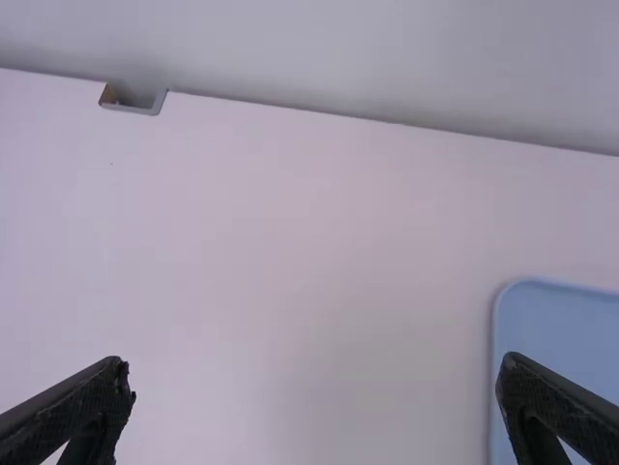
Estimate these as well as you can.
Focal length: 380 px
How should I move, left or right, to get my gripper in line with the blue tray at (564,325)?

right

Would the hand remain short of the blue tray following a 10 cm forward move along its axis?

yes

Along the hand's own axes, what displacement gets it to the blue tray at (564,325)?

20.0 cm to the right; 12.1 cm down; 16.9 cm forward

